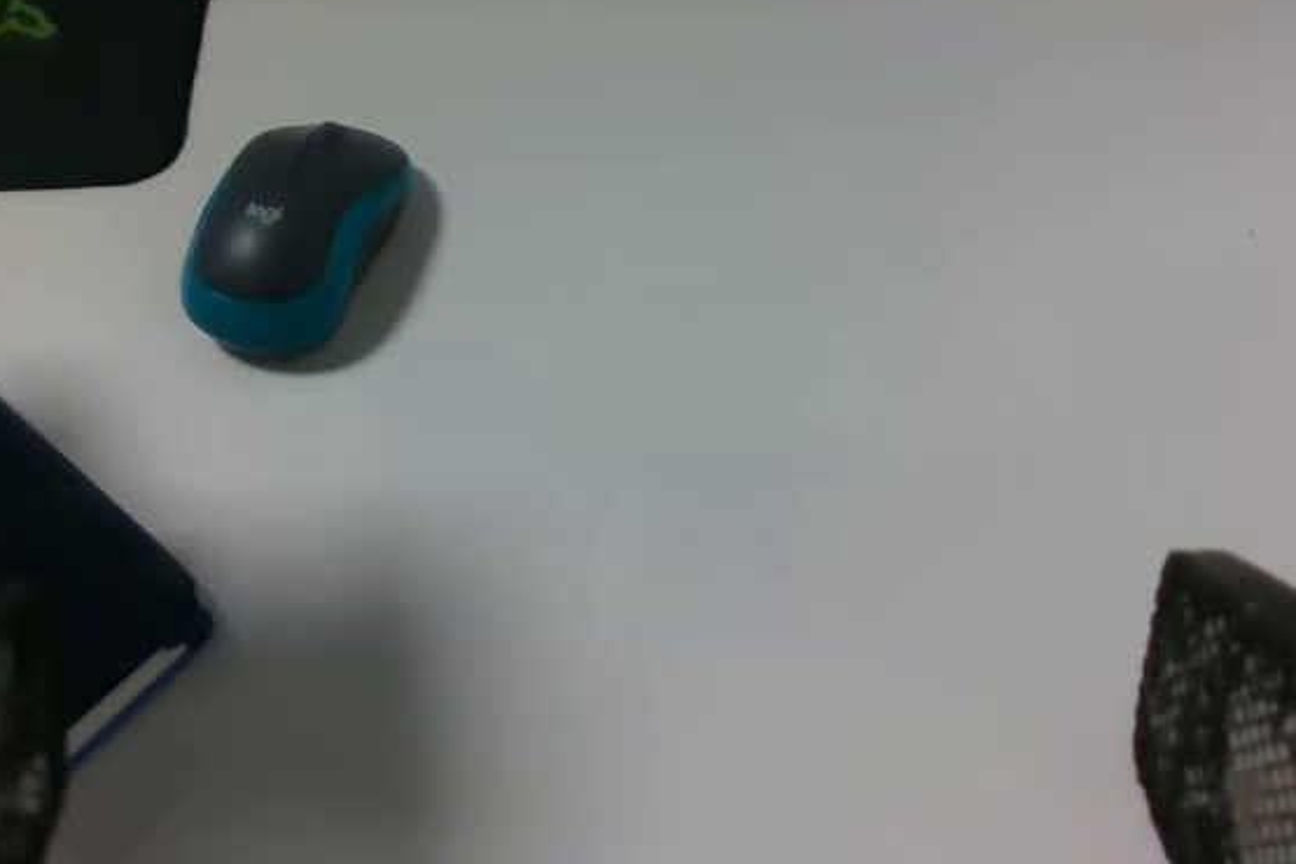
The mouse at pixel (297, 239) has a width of 0.055 m.
